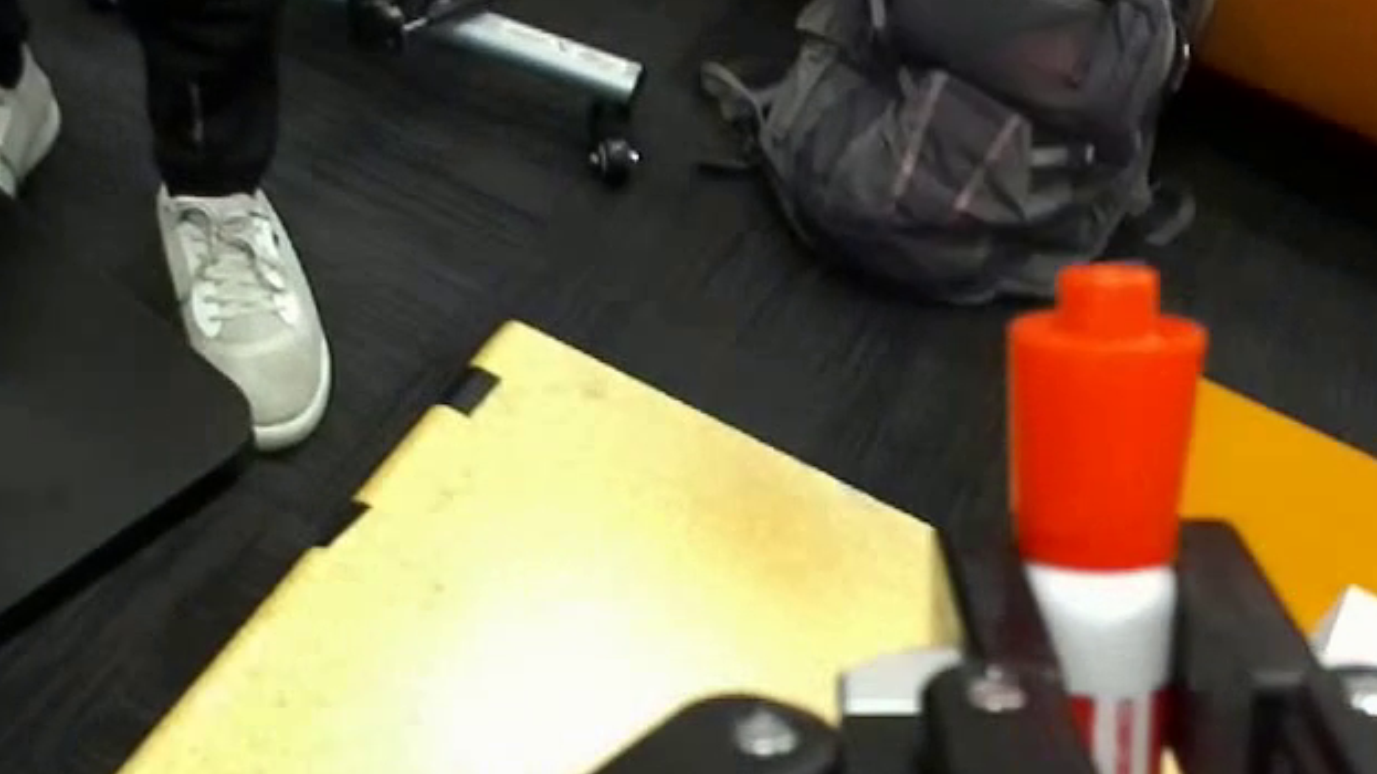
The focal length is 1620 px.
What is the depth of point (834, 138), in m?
1.449
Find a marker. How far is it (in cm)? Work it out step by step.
Location: (1106, 354)
Edge pixels: (1014, 529), (1175, 545)
Span in pixels = √((1175 - 1014)² + (545 - 529)²) = 162 px
Real span ≈ 1.6 cm
Depth = focal length × real span / span in pixels = 1620 × 1.6 / 162 = 16.0 cm
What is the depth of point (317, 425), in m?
1.307
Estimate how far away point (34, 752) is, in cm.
109.2
